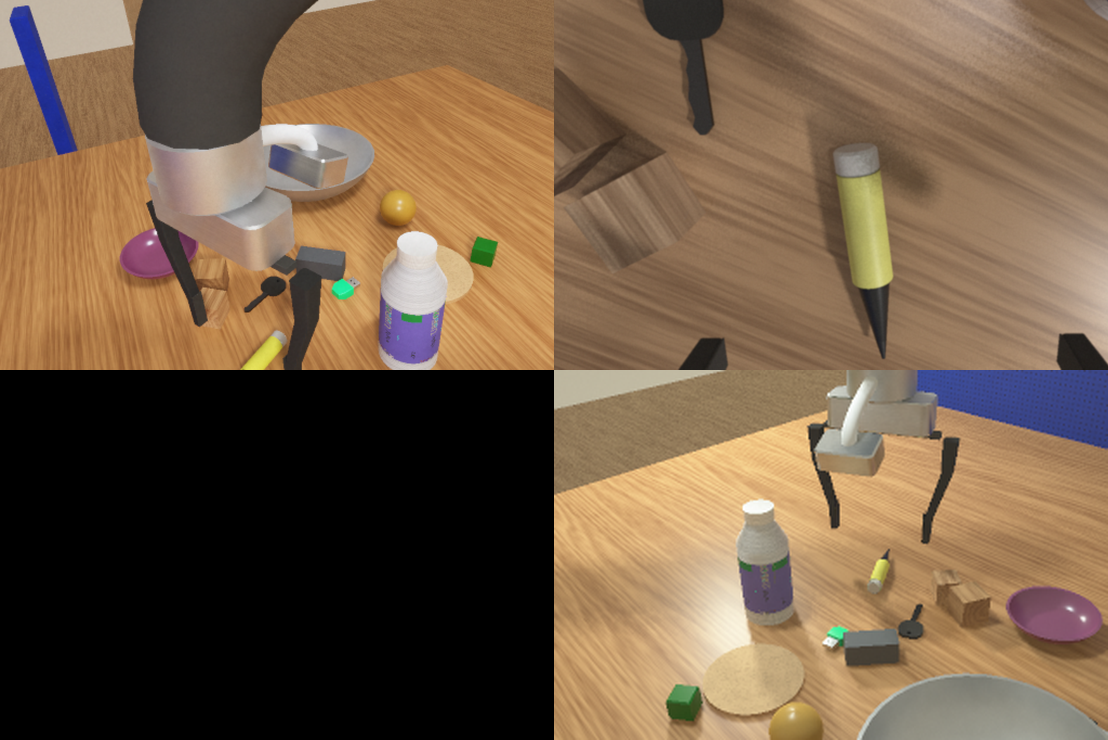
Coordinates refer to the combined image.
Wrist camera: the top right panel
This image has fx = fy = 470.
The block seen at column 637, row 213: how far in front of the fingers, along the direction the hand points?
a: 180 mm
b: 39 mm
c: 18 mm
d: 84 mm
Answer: c: 18 mm
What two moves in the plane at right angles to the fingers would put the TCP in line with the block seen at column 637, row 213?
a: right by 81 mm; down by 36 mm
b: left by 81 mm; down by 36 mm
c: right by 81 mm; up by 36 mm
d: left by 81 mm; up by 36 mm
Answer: d: left by 81 mm; up by 36 mm
